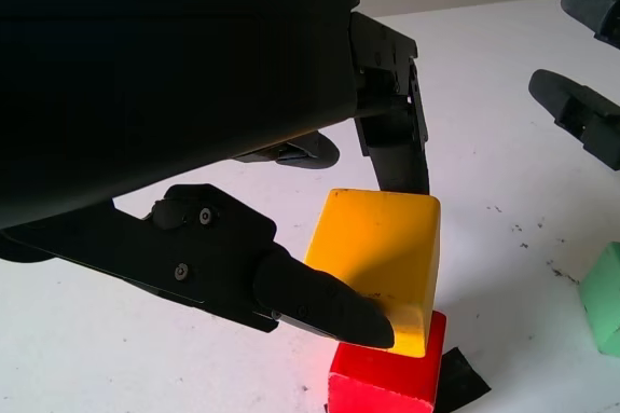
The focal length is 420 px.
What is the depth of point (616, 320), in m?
0.221
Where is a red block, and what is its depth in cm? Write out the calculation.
Position in the image: (382, 393)
Endpoints: (333, 365), (437, 379)
Size in pixels = sqrt((437 - 333)^2 + (379 - 365)^2) = 105 px
Real size ≈ 4.5 cm
Distance = focal length * real size / size in pixels = 420 * 4.5 / 105 = 18.0 cm
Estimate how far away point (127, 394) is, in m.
0.220
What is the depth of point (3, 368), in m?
0.230
